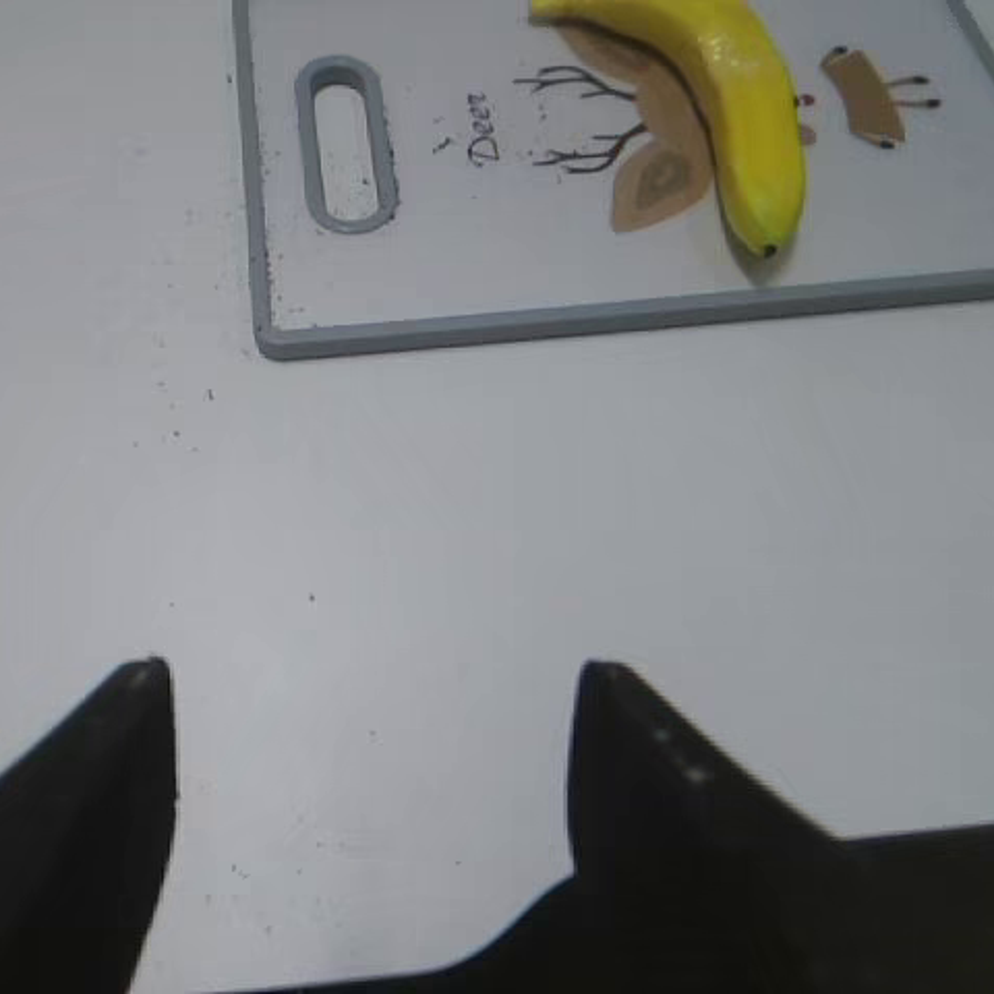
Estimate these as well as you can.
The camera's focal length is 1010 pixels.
Which way should the end effector shift to line up with the banana, left or right? Tell me briefly.
Answer: I'm going with right.
In the picture from the camera on the wrist, what's the up/down difference between the banana and the gripper's direction line (centimetres)? Tell me briefly.
Answer: 9.0 centimeters up.
If the gripper moves 80 centimeters in the direction it points, is it still short of the banana, or not?
Answer: No
